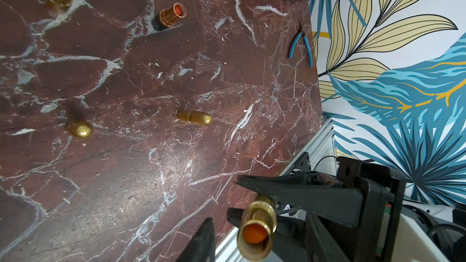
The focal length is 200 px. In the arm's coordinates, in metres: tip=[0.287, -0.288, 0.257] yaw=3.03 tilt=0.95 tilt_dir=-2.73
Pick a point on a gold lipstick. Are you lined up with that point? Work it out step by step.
Gold lipstick: pixel (256, 232)
Going straight down, the gripper lands at: (256, 222)
Error right in the picture ≈ 0.001 m
Error up in the picture ≈ -0.006 m
Picture right, in the arm's axes = (cos(yaw), sin(yaw)) = (cos(3.03), sin(3.03)) = (-0.994, 0.111)
Picture up, in the arm's axes = (-sin(yaw), cos(yaw)) = (-0.111, -0.994)
Move = error right · picture right + error up · picture up = 0.001 · (-0.994, 0.111) + (-0.006) · (-0.111, -0.994) = (0.000, 0.006) m
Target = tip + move = (0.287, -0.288) + (0.000, 0.006) = (0.287, -0.282) m
Distance to move = √(0.000² + 0.006²) = 0.006 m
Lined up (within 0.02 m)? 0.006 < 0.02, so yes
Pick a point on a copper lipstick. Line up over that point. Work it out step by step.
Copper lipstick: pixel (168, 16)
Going straight down, the gripper lands at: (256, 222)
Error right in the picture ≈ 0.047 m, after correcting for the viewing angle (in raw pixels, the point is left of the landing spot)
Error up in the picture ≈ 0.156 m
Picture right, in the arm's axes = (cos(yaw), sin(yaw)) = (cos(3.03), sin(3.03)) = (-0.994, 0.111)
Picture up, in the arm's axes = (-sin(yaw), cos(yaw)) = (-0.111, -0.994)
Move = error right · picture right + error up · picture up = 0.047 · (-0.994, 0.111) + 0.156 · (-0.111, -0.994) = (-0.064, -0.150) m
Target = tip + move = (0.287, -0.288) + (-0.064, -0.150) = (0.223, -0.438) m
Distance to move = √((-0.064)² + (-0.150)²) = 0.163 m
Already lined up (within 0.02 m)? 0.163 ≥ 0.02, so no
